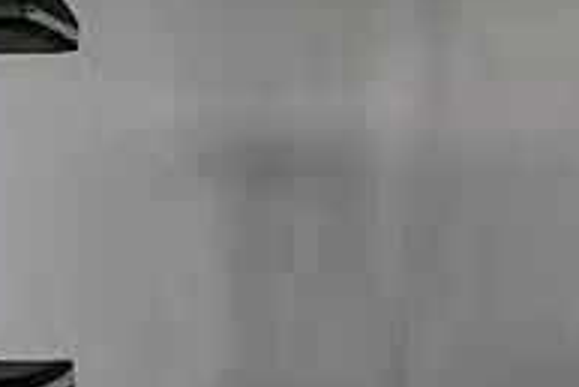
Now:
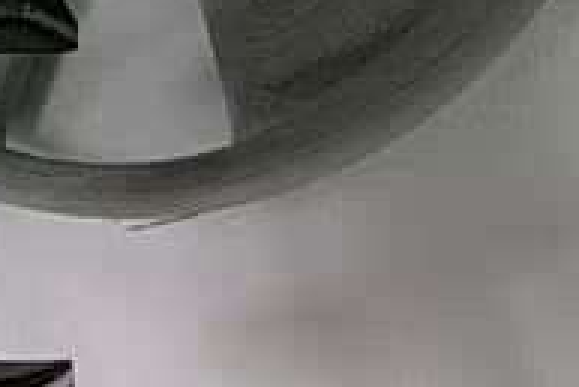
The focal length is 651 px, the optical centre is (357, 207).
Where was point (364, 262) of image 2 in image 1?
[172, 39]
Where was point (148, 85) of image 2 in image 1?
out of view
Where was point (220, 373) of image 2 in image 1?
[1, 93]
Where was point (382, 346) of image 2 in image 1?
[161, 116]
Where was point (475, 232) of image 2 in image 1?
[275, 46]
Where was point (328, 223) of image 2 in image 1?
out of view
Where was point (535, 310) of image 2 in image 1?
[303, 128]
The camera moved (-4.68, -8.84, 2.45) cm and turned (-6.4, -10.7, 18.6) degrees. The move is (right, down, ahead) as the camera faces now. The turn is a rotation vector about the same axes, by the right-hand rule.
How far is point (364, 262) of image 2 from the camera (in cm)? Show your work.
Same point in image 1: (172, 39)
Lens distortion: small
With the camera's turn undone = (172, 39) rotated by (6.4, 10.7, -18.6) degrees = (238, 18)
Parallax in y = 18 - 262 = -244 px
Pixels from centre = 18 - 207 = -189 px
Depth = (focal length × move down - pixels from centre × move ahead) / parallax = (651 × (-8.84) - (-189) × 2.45) / (-244) = (-5754.84 - (-463.05)) / (-244) = -5291.79 / (-244) = 21.7 cm
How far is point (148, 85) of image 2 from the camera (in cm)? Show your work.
Same point in image 1: out of view, so can't triangulate
Depth ≈ 21.6 cm
